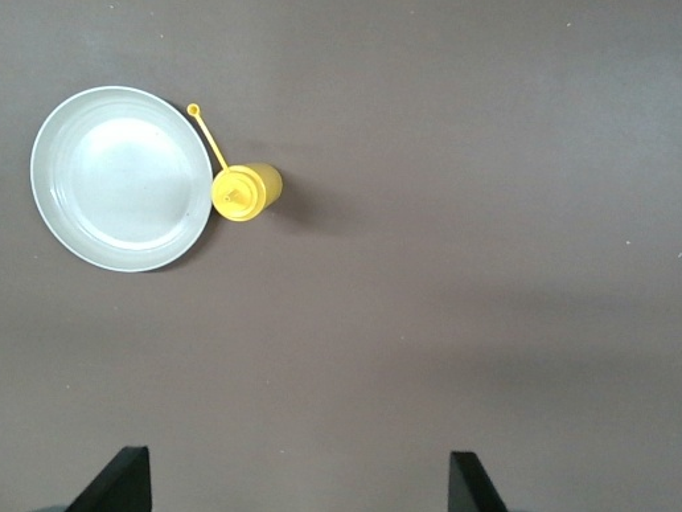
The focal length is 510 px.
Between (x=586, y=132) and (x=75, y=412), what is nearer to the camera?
(x=586, y=132)

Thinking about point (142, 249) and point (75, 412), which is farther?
point (75, 412)

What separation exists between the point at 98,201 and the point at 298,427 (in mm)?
358

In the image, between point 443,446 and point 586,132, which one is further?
point 443,446

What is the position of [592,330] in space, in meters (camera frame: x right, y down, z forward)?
(0.303, 0.089, 0.610)

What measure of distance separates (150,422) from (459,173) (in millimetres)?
482

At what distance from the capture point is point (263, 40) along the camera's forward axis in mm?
549

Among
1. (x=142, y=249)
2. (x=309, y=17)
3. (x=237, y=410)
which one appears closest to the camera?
(x=309, y=17)

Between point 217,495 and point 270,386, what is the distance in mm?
171

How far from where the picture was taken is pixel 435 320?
1.993ft

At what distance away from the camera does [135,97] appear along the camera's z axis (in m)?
0.54

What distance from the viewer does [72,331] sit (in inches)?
24.02

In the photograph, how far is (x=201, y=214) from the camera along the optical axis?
22.22 inches

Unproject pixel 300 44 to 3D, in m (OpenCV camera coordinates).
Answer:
(-0.043, -0.224, 0.550)

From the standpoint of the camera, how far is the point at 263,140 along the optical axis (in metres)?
0.57

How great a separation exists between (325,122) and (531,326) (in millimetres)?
339

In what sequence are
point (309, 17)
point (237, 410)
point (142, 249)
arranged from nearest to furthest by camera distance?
1. point (309, 17)
2. point (142, 249)
3. point (237, 410)

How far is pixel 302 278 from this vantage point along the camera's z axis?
0.60 meters

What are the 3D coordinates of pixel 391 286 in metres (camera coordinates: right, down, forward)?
(0.059, 0.036, 0.599)

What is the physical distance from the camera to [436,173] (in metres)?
0.57

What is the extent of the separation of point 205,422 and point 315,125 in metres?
0.39

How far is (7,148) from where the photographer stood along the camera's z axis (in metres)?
0.57

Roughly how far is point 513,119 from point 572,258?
6.87 inches
